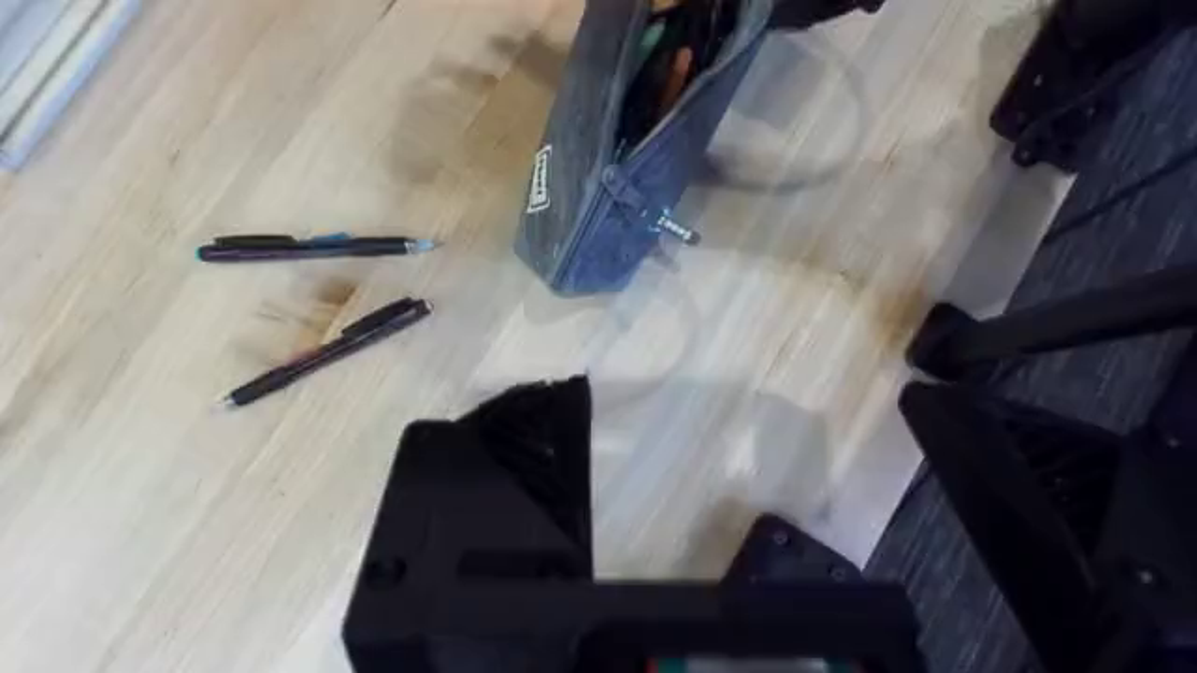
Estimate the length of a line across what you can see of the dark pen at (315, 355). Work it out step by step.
Physical size ≈ 13.7 cm
Edge pixels: (221, 401), (428, 301)
Size in pixels = √((428 − 221)² + (401 − 301)²) = 230 px
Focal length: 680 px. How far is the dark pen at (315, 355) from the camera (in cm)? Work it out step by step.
Depth = focal length × physical size / size in pixels = 680 × 13.7 / 230 = 40.5 cm
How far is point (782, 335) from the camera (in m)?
0.434
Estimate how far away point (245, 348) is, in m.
0.421
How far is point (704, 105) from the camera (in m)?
0.388
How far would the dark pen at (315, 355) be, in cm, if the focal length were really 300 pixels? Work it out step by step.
Depth = focal length × physical size / size in pixels = 300 × 13.7 / 230 = 17.9 cm
